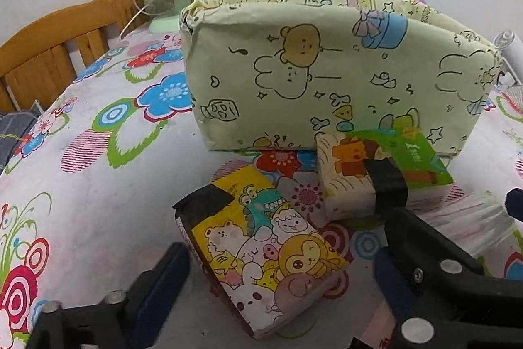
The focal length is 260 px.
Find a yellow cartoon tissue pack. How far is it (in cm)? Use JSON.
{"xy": [269, 265], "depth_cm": 9.9}
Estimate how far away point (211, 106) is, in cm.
14.0
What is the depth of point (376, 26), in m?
0.102
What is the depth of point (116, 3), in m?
0.421
